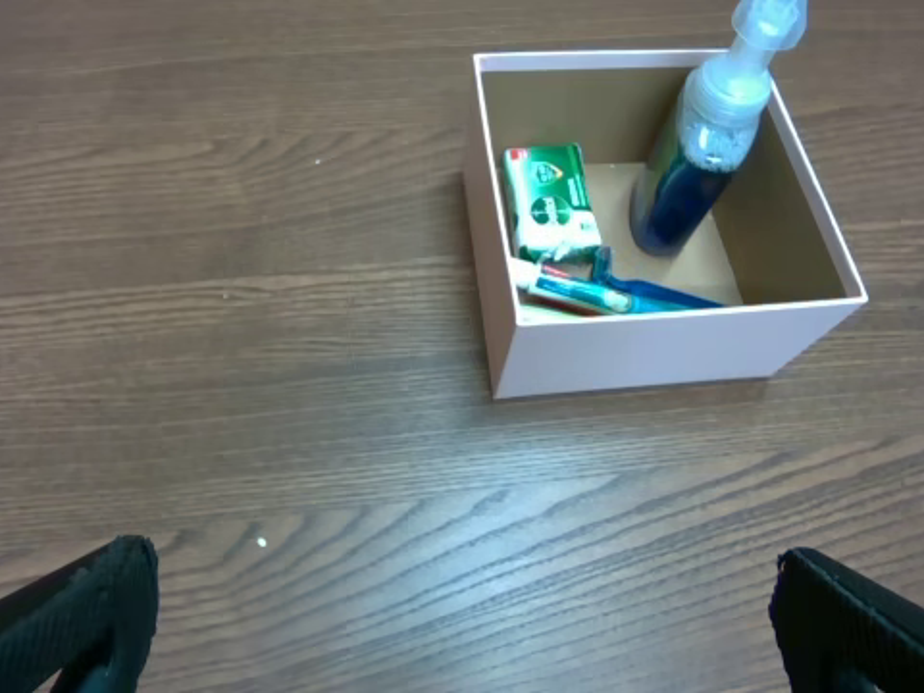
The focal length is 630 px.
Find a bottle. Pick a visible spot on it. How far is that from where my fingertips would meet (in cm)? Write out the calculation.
Where the fingertips would meet: pixel (466, 570), depth ≈ 9.5 cm
Bottle: pixel (707, 137), depth ≈ 35.8 cm
Ahead = object depth - fingertip depth = 35.8 - 9.5 = 26.3 cm
Right of the fingertips ≈ 13.5 cm
Down from the fingertips ≈ -15.5 cm
Straight-line distance = sqrt(ahead^2 + right^2 + down^2) = sqrt(26.3^2 + 13.5^2 + (-15.5)^2) = 33.4 cm
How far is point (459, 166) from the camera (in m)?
0.47
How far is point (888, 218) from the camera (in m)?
0.47
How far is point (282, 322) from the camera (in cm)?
40.1
